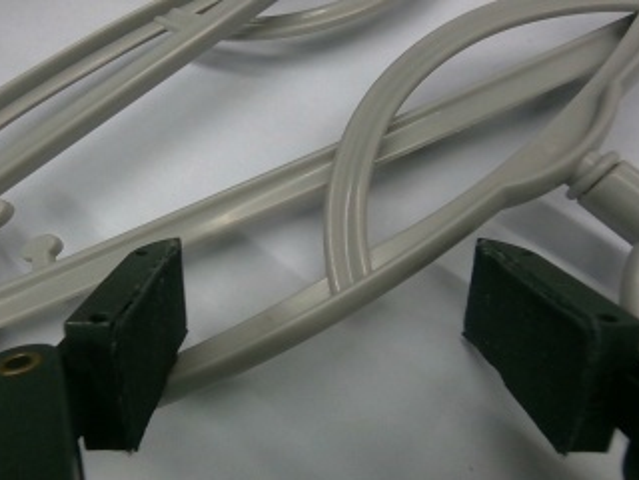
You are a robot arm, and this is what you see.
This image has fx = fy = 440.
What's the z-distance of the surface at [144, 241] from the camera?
about 0.105 m

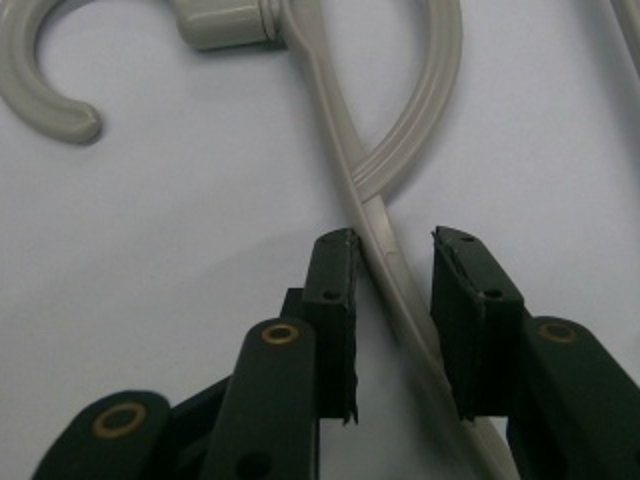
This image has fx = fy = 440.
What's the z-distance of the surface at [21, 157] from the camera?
about 0.117 m

